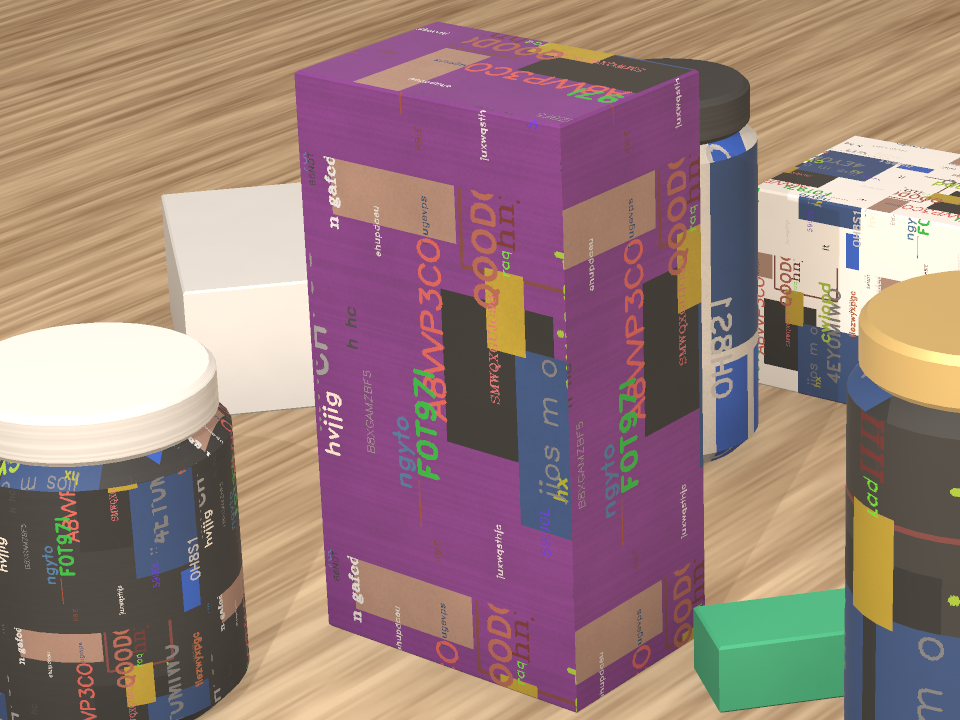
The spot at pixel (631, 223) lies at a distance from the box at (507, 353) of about 5.0cm.
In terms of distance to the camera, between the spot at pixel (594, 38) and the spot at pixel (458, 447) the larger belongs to the spot at pixel (594, 38).
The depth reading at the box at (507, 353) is 83.0cm.
